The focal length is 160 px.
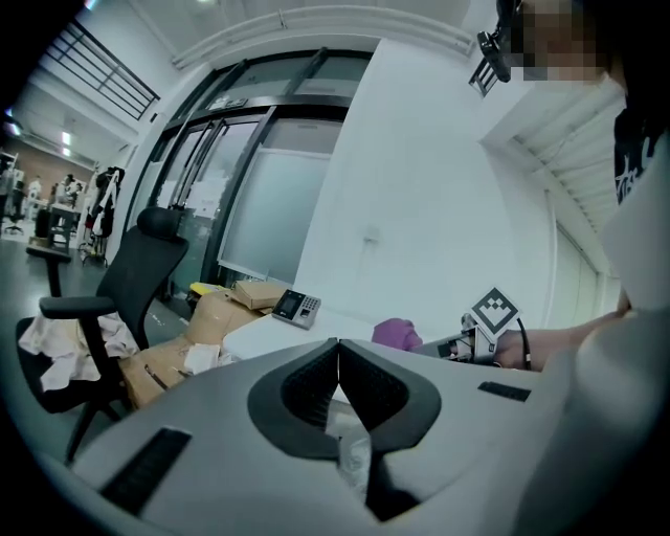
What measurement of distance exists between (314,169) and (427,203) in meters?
1.023

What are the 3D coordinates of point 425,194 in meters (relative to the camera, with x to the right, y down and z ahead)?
(0.591, -0.479, 0.909)

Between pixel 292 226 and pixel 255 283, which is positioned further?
pixel 292 226

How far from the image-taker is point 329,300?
0.917 meters

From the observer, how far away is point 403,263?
2.973ft

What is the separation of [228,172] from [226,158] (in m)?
0.237

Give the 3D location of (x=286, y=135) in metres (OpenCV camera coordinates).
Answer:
(-0.543, -1.435, 1.392)

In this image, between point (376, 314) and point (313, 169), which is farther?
point (313, 169)

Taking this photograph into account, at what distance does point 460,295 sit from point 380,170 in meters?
0.984

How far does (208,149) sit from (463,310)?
9.999 feet

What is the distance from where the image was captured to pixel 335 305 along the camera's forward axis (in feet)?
3.002

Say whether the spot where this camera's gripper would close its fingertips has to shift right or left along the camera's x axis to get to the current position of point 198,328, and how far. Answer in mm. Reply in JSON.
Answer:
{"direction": "left", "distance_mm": 654}

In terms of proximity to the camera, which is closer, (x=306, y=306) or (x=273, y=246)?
(x=306, y=306)

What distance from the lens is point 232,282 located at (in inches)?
55.43

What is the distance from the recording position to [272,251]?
132.0 centimetres

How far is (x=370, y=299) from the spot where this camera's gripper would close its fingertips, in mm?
834

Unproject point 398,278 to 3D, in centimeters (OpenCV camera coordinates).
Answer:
(37.2, 7.4, 90.4)

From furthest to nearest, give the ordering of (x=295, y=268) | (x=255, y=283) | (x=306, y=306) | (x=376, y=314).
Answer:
1. (x=295, y=268)
2. (x=376, y=314)
3. (x=255, y=283)
4. (x=306, y=306)

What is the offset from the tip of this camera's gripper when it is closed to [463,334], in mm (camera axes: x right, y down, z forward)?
(191, 53, 87)

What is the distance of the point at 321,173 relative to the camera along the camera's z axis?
1314 mm

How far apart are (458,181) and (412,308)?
38.12 inches

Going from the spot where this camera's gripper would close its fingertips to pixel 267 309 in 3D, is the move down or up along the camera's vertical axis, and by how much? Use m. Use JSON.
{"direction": "down", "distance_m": 0.141}

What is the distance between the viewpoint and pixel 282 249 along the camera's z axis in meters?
1.314

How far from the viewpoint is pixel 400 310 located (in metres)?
0.895

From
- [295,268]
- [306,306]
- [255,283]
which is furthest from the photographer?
[295,268]

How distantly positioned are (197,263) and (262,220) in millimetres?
861

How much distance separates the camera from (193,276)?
134.1cm
